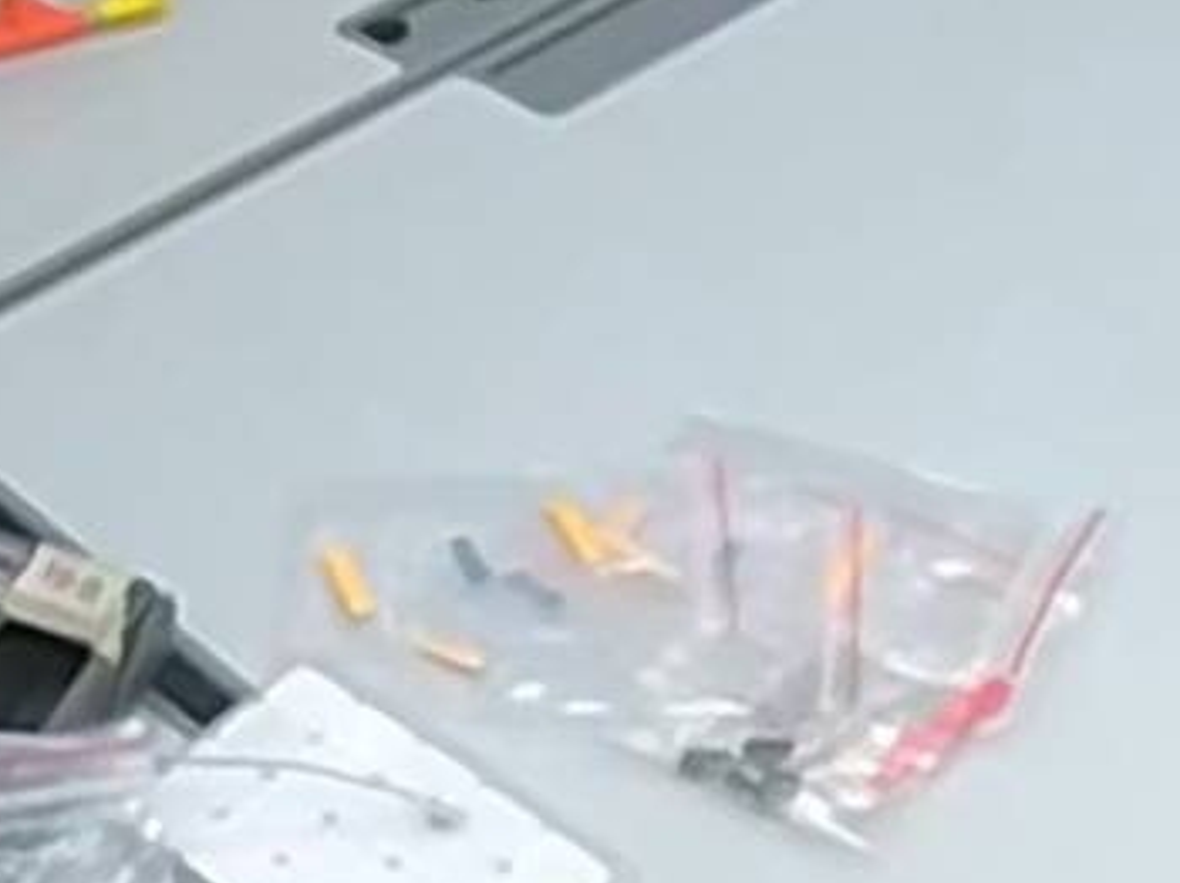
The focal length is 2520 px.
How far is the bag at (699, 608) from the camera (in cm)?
61.4
